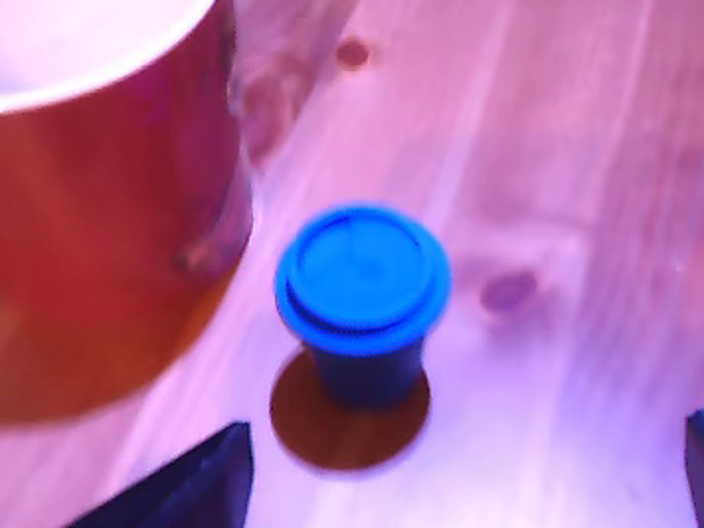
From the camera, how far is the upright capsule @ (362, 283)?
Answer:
179 millimetres.
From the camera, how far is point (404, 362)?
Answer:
189 millimetres.
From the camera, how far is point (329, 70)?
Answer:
281 millimetres.
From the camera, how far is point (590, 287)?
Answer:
228 millimetres.
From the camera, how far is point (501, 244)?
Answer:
238 millimetres.
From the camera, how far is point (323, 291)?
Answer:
178 millimetres.
